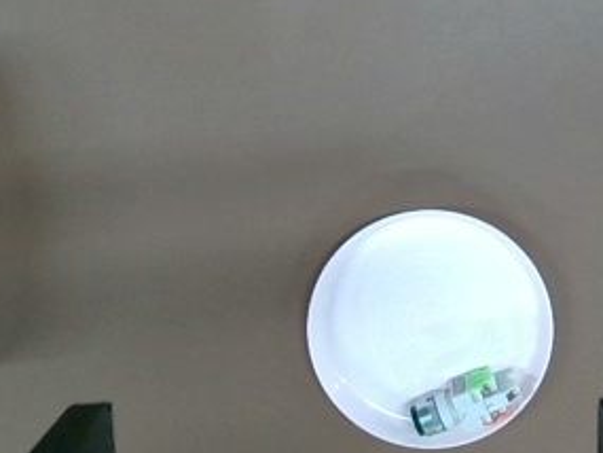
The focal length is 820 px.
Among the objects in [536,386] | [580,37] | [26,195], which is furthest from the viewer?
[26,195]

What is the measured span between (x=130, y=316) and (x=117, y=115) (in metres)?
0.157

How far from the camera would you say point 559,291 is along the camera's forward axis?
2.025 feet

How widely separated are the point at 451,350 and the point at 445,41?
235mm

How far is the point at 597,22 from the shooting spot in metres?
0.570

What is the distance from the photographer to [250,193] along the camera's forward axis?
63.6 centimetres

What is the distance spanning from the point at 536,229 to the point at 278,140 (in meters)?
0.207

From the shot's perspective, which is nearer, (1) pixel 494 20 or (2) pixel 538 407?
(1) pixel 494 20

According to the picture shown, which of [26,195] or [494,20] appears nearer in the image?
[494,20]

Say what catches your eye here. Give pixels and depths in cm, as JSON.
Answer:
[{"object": "white plate", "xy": [396, 316], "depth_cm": 63.2}]

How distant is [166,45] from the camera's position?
62.2cm

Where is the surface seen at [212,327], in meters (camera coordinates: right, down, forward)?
(-0.066, 0.076, 0.664)

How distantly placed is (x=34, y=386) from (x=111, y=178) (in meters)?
0.178

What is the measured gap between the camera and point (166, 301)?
665 millimetres

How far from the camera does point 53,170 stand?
0.656 metres

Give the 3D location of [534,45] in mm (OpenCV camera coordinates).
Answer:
(172, -133, 580)

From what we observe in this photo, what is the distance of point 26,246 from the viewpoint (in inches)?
26.45

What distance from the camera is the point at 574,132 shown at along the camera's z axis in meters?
0.590
